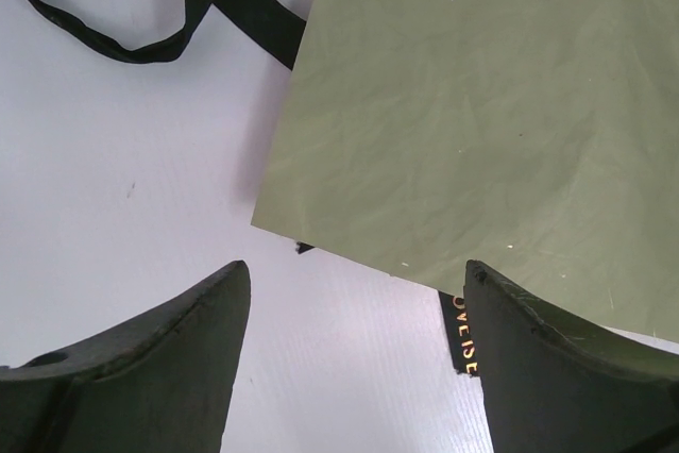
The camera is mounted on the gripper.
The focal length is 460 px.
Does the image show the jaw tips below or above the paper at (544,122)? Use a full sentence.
The jaw tips appear below the paper at (544,122) in the image.
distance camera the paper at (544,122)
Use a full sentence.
The depth of the paper is 21.9 cm.
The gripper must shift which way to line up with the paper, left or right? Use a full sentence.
The paper is positioned to the gripper's right.
